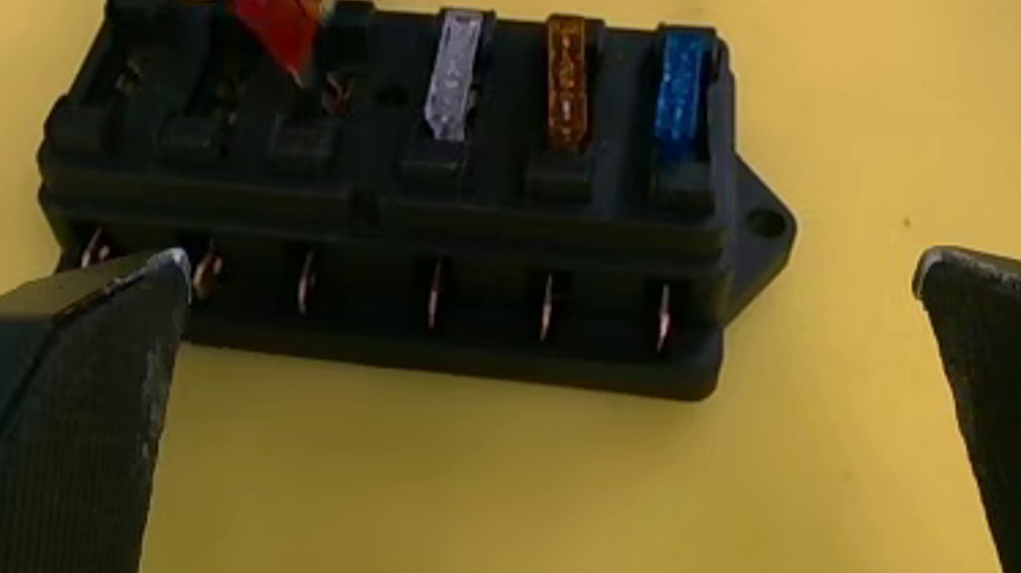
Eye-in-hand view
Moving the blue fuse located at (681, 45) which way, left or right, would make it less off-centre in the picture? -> left
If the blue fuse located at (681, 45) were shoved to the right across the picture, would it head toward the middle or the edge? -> the edge
